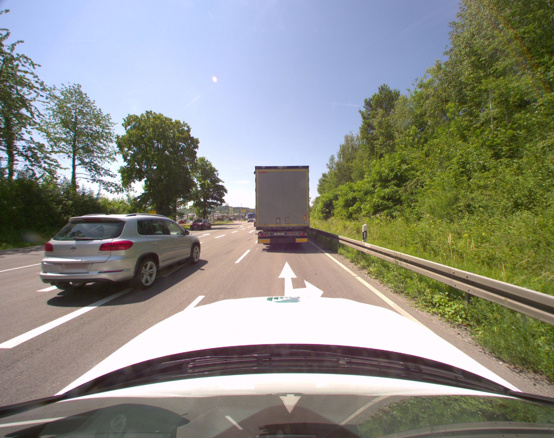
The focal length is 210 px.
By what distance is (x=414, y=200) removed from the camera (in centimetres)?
1276

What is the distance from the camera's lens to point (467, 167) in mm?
9846

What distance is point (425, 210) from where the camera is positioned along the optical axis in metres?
10.3

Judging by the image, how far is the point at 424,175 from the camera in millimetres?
13528

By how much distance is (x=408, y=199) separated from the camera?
12802mm

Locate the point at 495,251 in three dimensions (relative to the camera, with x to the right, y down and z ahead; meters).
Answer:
(5.67, 0.87, 5.47)

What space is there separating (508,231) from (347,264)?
4.37 meters

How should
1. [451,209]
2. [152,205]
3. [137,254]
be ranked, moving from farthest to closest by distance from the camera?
[152,205], [451,209], [137,254]

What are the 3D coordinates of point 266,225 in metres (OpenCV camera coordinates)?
(-0.66, 0.36, 9.74)

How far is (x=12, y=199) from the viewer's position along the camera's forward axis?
16.6 m

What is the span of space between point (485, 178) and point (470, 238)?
3.62m

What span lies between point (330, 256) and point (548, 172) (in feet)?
23.3

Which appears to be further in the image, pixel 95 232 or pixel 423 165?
pixel 423 165

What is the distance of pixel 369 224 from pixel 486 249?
23.7ft

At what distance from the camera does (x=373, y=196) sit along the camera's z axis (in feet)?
52.4

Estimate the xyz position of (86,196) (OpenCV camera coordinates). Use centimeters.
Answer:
(-2235, -247, 2387)

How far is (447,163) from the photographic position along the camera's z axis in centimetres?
1082

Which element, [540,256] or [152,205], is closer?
[540,256]

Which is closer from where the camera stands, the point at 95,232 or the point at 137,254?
the point at 95,232

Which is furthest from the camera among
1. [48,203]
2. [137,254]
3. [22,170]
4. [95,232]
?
[48,203]

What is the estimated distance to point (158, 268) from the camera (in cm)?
514

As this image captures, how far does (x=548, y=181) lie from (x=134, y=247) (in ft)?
37.8

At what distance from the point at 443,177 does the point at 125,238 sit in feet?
41.5
